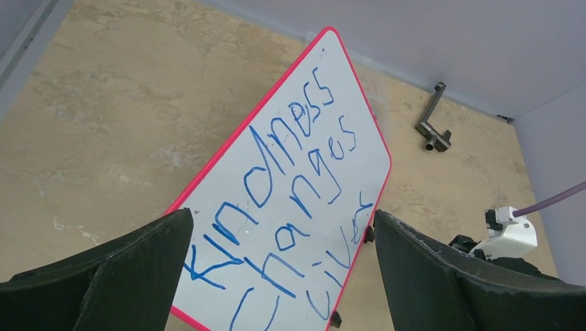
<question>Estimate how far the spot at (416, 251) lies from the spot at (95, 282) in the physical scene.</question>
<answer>about 91 millimeters</answer>
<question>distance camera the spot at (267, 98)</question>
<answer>about 344 millimeters</answer>
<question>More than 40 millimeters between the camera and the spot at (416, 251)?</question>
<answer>yes</answer>
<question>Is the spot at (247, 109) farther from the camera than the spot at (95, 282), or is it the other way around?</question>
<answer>the spot at (247, 109)</answer>
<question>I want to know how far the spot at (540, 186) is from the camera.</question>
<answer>about 796 millimeters</answer>
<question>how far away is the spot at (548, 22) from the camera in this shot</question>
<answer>about 623 millimeters</answer>
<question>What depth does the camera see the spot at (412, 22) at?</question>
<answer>about 651 millimeters</answer>
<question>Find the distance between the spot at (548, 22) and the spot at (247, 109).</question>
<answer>about 654 millimeters</answer>
